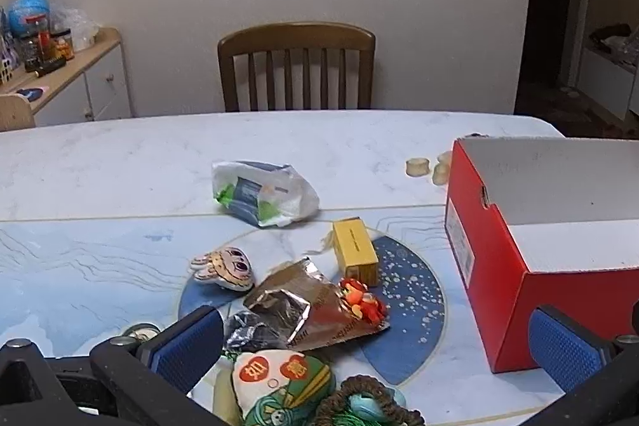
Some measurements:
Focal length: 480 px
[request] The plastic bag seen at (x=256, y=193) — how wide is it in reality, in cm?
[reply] 7.1 cm
